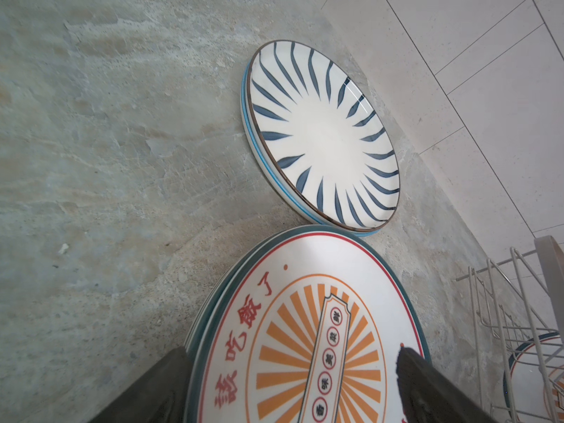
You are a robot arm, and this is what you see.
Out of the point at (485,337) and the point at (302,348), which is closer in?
point at (302,348)

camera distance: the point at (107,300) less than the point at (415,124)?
Yes.

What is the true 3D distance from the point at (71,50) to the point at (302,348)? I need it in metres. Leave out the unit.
0.228

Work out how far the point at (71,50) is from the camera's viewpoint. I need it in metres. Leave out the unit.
0.161

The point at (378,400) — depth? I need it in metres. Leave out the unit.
0.156

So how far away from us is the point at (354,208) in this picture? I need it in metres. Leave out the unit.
0.233

